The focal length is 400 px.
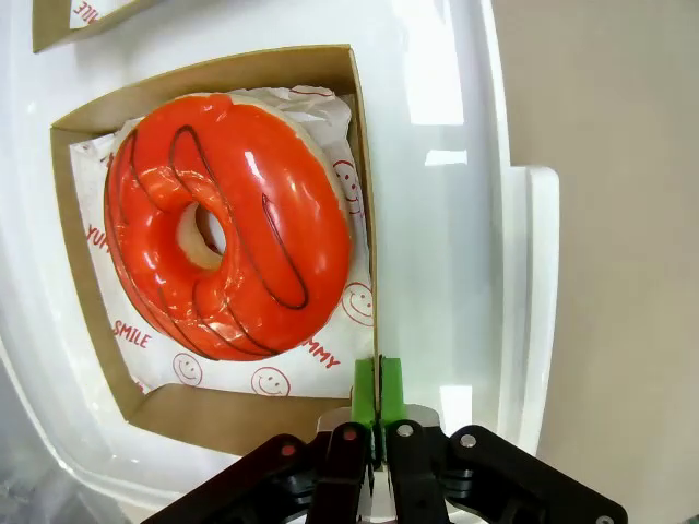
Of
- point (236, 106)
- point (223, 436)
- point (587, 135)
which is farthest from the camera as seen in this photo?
point (223, 436)

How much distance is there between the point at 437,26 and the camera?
0.117m

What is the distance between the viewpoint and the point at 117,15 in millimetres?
125

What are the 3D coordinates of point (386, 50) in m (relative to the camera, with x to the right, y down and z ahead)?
(0.013, -0.075, 0.123)

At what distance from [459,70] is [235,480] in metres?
0.140

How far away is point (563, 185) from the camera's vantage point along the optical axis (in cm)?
13.5

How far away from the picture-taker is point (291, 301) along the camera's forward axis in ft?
0.390

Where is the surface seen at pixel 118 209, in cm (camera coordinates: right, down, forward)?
(-7.8, -2.0, 11.8)

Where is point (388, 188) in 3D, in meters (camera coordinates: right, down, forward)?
(0.014, -0.028, 0.138)

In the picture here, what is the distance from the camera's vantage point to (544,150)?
132mm

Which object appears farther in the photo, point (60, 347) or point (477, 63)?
point (60, 347)

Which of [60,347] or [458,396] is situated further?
[60,347]

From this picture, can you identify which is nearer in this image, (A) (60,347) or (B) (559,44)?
(B) (559,44)

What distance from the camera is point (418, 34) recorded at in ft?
0.390

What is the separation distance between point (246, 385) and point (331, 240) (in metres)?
0.098

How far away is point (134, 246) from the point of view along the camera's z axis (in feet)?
0.393

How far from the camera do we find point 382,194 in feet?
0.457

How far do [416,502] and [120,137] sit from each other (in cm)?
16.4

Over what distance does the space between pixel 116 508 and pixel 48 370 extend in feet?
0.481

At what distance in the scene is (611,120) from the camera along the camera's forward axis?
4.86 inches

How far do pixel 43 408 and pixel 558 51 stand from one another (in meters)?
0.348

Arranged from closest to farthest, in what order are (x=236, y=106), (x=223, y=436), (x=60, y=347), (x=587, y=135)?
(x=236, y=106) < (x=587, y=135) < (x=223, y=436) < (x=60, y=347)

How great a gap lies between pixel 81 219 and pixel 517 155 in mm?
188
